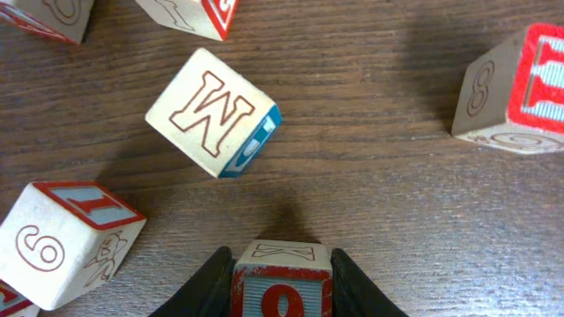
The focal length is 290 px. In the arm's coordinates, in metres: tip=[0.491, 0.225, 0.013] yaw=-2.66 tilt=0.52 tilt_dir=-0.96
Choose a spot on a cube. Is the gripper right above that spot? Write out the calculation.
Cube: at (71, 228)
Spot straight below the gripper: (278, 262)
Gap right in the picture ≈ -0.066 m
Gap up in the picture ≈ 0.011 m
Picture right, in the arm's axes = (cos(yaw), sin(yaw)) = (cos(-2.66), sin(-2.66)) = (-0.886, -0.463)
Picture up, in the arm's axes = (-sin(yaw), cos(yaw)) = (0.463, -0.886)
Move = gap right × picture right + gap up × picture up = -0.066 × (-0.886, -0.463) + 0.011 × (0.463, -0.886) = (0.064, 0.021) m
Goal = tip + move = (0.491, 0.225) + (0.064, 0.021) = (0.555, 0.246) m
Length of the move = √(0.064² + 0.021²) = 0.067 m
Lined up (within 0.02 m)? 0.067 ≥ 0.02, so no
